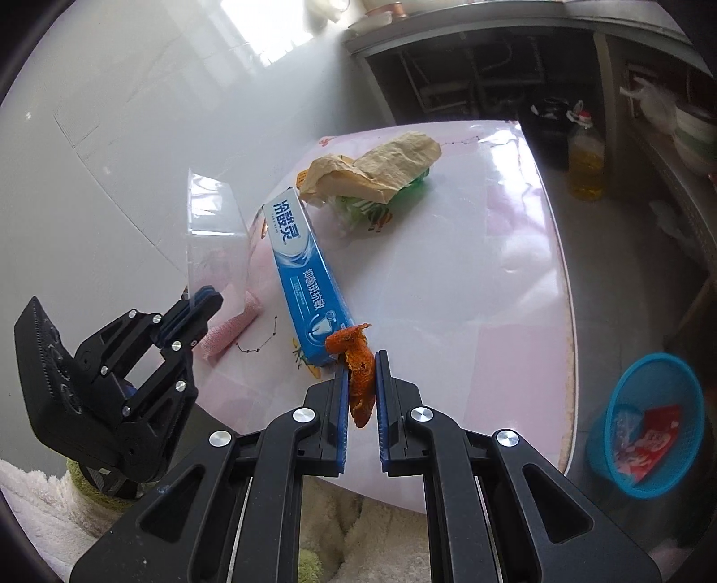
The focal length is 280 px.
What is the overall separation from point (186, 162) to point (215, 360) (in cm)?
43.1

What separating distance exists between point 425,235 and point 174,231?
0.48 m

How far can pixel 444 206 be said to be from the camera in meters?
0.30

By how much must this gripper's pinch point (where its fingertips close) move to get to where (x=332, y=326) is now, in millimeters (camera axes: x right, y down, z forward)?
(-28, -12, 80)

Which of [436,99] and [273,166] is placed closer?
[273,166]

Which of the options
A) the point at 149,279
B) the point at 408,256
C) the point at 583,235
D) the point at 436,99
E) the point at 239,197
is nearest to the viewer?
the point at 408,256

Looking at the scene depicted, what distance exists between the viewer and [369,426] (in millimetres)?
188

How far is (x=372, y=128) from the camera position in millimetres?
1004

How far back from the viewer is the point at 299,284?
0.23 meters

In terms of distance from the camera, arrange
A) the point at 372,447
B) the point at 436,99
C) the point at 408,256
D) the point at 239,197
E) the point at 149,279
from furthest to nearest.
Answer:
the point at 436,99
the point at 239,197
the point at 149,279
the point at 408,256
the point at 372,447

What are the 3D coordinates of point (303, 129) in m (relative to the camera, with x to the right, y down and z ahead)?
(-0.194, -0.498, 0.698)

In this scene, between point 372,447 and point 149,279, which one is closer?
point 372,447

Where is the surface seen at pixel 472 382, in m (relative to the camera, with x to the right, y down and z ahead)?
(0.074, 0.062, 0.178)

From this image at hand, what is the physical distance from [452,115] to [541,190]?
1320 millimetres

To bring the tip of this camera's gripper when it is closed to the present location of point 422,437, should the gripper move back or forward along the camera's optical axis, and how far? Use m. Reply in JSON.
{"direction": "back", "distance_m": 0.059}

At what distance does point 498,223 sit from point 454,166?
14.5 centimetres

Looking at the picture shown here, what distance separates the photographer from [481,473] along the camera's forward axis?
0.06 m

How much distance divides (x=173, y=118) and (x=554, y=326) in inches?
28.17

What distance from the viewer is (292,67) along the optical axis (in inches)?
23.83

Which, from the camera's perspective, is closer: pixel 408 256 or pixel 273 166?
pixel 408 256

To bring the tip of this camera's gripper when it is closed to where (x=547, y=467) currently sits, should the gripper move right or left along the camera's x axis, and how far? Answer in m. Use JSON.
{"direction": "right", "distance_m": 0.046}

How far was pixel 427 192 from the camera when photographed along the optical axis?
33.2cm

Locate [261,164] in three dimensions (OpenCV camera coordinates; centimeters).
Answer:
(-27.0, -33.3, 60.3)

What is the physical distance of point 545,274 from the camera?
0.20 metres

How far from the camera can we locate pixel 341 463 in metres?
0.07

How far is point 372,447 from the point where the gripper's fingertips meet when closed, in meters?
0.09

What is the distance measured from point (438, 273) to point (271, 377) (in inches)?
7.69
